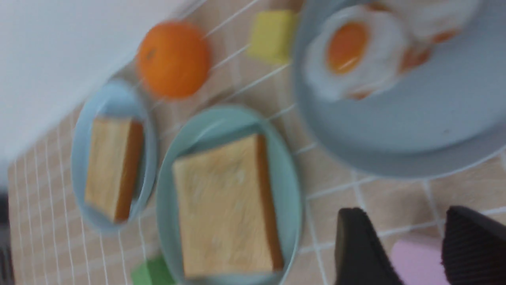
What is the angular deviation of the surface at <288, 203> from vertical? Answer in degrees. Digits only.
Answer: 84
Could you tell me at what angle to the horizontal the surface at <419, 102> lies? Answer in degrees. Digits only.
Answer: 1
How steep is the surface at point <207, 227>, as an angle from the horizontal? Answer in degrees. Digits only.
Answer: 2
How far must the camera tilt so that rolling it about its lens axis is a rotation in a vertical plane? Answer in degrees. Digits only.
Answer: 50
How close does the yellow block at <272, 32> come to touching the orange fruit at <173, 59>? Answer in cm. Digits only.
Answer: 8
